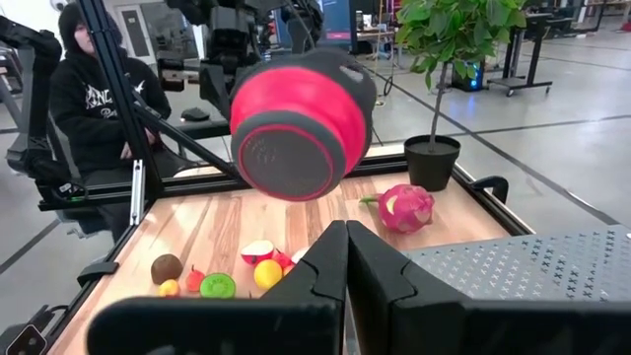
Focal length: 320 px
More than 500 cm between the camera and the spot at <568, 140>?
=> no
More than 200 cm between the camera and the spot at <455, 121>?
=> yes
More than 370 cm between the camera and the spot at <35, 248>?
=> no
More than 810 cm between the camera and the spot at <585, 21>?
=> no
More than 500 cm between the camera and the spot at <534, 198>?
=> no
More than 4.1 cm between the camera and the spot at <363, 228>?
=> yes
